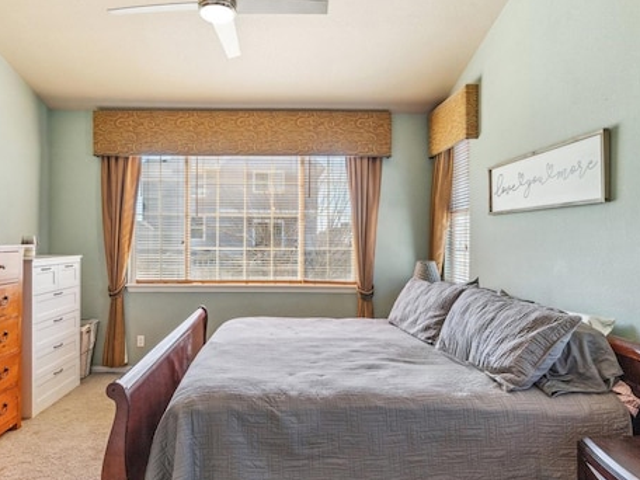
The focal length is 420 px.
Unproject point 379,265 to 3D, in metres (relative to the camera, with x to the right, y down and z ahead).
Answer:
(0.58, 0.26, 4.26)

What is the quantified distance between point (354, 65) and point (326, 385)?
2.79m

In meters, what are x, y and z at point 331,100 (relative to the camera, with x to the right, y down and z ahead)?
(0.10, -1.35, 4.08)

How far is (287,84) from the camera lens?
3.81 metres

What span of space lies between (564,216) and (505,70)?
119 centimetres

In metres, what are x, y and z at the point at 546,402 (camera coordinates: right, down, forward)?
(0.84, 0.61, 1.66)

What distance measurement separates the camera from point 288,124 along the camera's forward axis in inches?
162

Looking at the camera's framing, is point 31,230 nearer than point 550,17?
No

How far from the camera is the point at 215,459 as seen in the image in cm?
147

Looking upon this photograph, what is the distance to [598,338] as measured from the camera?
1.85 metres

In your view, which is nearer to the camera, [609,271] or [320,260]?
[609,271]

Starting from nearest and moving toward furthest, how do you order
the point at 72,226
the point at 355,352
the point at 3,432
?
1. the point at 355,352
2. the point at 3,432
3. the point at 72,226

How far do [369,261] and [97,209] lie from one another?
2758 mm

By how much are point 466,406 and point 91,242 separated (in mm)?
3785

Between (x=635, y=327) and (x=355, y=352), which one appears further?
(x=355, y=352)

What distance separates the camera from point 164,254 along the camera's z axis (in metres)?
4.20

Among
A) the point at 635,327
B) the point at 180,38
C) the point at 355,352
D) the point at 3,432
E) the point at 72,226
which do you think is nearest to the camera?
the point at 635,327

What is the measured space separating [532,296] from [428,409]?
1.40m

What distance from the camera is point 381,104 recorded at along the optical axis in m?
4.17

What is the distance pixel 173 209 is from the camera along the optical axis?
13.7 ft

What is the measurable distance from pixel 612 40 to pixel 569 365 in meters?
1.45

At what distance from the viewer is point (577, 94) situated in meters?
2.23

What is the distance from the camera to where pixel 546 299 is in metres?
2.51
